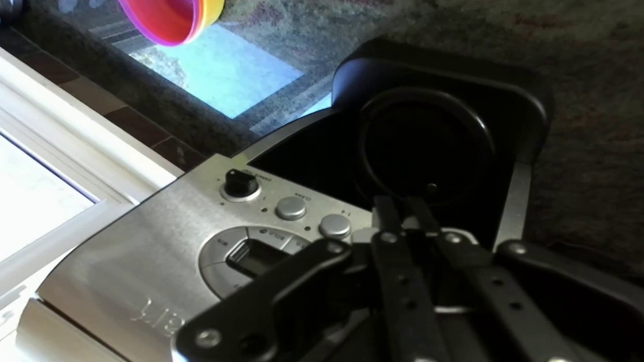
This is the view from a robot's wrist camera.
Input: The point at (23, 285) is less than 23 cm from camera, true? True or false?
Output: False.
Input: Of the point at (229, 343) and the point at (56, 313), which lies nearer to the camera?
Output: The point at (229, 343).
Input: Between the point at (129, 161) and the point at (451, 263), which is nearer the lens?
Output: The point at (451, 263).
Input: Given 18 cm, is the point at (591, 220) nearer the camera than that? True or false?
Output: False.
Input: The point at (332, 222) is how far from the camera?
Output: 17.7 cm.
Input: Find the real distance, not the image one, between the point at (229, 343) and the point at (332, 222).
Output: 9.8 cm.
